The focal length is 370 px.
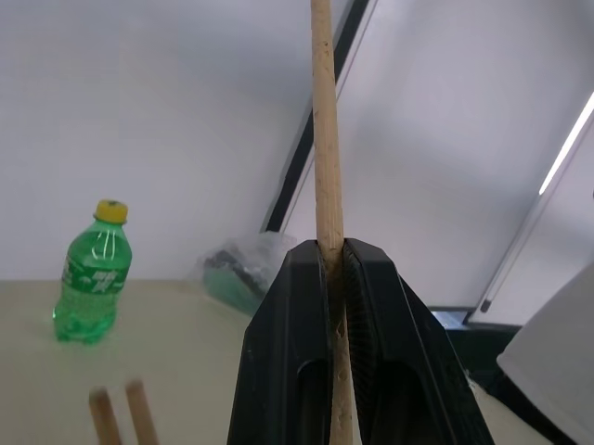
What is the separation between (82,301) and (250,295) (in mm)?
240

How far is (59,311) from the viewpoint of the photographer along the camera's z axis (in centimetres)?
38.7

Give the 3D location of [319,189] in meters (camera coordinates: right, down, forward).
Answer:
(0.006, -0.009, 0.100)

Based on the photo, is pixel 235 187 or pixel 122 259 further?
pixel 235 187

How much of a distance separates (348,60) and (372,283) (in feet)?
2.962

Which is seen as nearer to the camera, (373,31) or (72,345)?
(72,345)

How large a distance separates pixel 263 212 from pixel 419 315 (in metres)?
0.905

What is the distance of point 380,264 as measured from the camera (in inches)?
3.01

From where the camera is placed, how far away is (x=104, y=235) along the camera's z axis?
1.252 ft

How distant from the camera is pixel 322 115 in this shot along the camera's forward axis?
0.104 meters

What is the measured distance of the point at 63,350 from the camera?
0.380 metres

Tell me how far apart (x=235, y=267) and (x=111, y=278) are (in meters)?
0.208

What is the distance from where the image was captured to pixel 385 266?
0.249 feet

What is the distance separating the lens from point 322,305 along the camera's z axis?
0.066m

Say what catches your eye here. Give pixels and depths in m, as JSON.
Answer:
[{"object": "stick", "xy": [327, 167], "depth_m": 0.100}]

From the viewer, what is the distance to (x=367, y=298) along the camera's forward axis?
0.069 meters

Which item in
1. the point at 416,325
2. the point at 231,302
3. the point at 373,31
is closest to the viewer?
the point at 416,325

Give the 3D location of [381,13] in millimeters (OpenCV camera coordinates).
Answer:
(201, -499, 857)
